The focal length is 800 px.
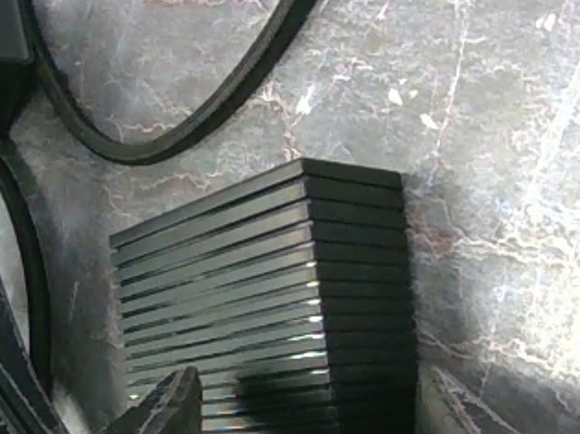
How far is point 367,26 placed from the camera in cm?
17.2

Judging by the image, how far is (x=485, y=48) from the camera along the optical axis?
15.0 cm

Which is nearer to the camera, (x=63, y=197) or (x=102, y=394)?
(x=102, y=394)

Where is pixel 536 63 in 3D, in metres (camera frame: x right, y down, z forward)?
(0.044, -0.027, 0.142)

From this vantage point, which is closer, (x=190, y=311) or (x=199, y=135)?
(x=190, y=311)

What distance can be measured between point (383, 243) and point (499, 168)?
0.026 meters

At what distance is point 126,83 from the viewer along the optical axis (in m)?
0.239

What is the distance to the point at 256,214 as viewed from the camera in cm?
14.9

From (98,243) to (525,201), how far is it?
0.471ft

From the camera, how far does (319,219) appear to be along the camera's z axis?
0.142 metres

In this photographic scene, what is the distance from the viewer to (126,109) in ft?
0.780

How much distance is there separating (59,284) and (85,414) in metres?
0.044

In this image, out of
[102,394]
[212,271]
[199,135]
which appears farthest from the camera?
[102,394]

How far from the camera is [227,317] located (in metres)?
0.153

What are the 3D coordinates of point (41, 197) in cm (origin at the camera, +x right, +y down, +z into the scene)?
(-8.3, -0.6, 27.1)

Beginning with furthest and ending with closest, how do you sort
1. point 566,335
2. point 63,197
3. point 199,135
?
point 63,197 → point 199,135 → point 566,335

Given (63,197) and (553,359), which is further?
(63,197)

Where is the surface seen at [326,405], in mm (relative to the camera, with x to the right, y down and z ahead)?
(6, 33, 136)

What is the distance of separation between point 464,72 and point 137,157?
10.5 centimetres

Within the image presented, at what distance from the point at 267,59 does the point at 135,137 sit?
58 millimetres

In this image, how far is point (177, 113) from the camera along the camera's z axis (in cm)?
21.9

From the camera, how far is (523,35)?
145 mm
